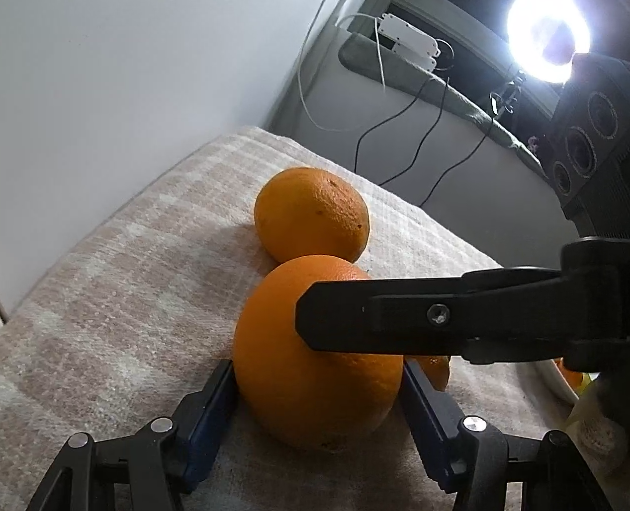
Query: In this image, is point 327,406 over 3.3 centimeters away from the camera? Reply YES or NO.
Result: YES
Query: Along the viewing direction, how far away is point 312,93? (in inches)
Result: 22.5 inches
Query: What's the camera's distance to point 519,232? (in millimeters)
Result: 650 millimeters
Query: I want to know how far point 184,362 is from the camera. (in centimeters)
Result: 11.3 centimeters
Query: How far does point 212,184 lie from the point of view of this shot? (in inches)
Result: 8.7 inches
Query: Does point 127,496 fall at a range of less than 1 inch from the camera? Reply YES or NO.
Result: NO
